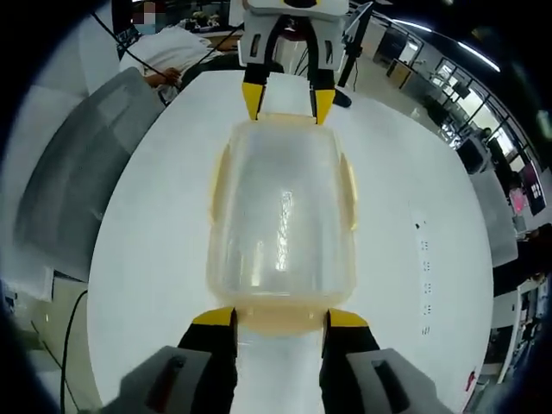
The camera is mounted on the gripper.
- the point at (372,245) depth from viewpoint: 0.257 metres
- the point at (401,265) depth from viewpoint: 0.250 metres
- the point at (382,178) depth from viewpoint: 0.317 metres
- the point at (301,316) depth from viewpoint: 0.110 metres
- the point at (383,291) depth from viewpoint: 0.230 metres
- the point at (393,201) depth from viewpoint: 0.299 metres
